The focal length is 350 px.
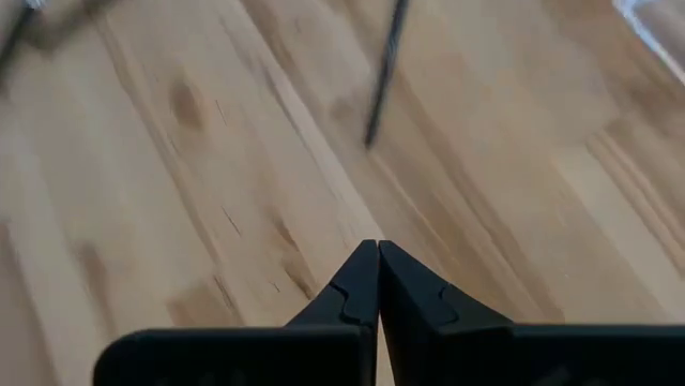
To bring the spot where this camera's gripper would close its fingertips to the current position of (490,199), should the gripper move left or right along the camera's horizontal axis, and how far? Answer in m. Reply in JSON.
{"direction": "right", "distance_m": 0.060}

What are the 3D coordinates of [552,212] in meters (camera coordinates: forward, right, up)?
(0.165, 0.098, -0.009)

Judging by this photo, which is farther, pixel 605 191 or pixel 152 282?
pixel 152 282

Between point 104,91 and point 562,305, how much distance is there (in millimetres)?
304

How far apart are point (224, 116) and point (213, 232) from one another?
71mm

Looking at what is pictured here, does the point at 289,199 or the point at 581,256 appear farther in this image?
the point at 289,199

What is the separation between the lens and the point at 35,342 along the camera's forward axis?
0.729ft

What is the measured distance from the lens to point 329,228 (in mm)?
188

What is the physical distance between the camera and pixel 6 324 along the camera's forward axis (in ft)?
0.754

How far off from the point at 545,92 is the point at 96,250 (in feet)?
0.916

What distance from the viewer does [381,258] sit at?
90 millimetres

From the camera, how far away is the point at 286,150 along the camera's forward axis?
0.656 feet

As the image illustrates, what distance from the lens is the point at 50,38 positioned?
25.4 centimetres

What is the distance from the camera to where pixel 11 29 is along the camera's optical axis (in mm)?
258

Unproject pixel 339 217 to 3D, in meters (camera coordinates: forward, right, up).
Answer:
(0.188, -0.004, -0.013)

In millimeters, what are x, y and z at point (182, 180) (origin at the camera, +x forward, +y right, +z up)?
(213, -102, 8)

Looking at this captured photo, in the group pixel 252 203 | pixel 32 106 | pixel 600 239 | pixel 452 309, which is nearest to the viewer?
pixel 452 309

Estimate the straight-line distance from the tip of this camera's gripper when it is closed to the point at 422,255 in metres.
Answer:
0.073

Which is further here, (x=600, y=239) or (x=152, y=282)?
(x=152, y=282)

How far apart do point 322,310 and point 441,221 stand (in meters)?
0.124

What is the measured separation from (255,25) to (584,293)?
0.763 feet

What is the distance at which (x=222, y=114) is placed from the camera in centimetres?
21.3

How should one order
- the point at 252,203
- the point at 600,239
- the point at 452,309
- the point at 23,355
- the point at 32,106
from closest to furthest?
the point at 452,309, the point at 600,239, the point at 252,203, the point at 23,355, the point at 32,106

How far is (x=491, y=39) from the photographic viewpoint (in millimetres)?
182

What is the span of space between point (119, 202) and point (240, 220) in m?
0.088

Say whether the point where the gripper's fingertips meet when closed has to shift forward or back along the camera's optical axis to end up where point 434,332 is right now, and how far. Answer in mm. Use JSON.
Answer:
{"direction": "back", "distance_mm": 51}

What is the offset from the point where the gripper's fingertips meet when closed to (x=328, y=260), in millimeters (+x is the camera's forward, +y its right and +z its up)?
(77, -21, -17)
